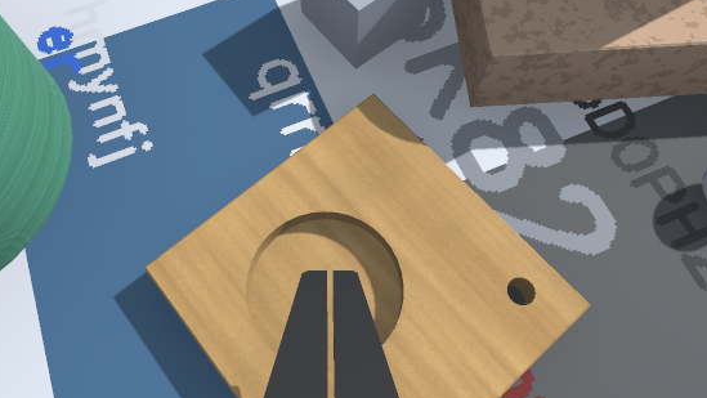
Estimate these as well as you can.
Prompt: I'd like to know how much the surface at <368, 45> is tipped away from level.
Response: 90°

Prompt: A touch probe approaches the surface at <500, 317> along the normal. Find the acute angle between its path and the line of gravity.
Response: 0°

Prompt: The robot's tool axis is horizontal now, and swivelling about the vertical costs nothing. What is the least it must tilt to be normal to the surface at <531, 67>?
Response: 0°

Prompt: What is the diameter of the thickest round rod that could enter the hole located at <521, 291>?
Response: 7 mm

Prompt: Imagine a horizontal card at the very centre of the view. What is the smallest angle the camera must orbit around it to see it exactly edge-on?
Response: 70°

